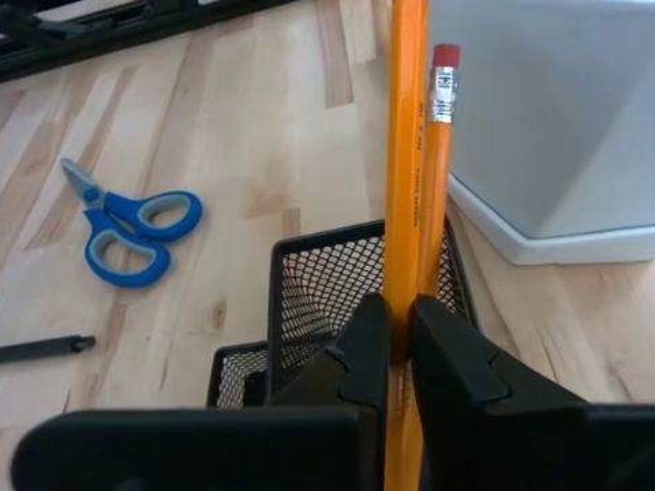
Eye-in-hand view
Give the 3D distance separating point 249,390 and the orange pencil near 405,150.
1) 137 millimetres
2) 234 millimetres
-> 1
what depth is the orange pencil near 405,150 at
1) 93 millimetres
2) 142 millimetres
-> 1
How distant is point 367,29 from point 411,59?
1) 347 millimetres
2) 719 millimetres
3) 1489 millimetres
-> 1
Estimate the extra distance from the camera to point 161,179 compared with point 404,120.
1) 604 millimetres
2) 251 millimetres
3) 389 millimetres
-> 2
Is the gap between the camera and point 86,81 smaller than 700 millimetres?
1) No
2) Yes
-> 2
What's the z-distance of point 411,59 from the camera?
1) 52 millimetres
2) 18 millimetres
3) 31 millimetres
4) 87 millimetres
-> 4
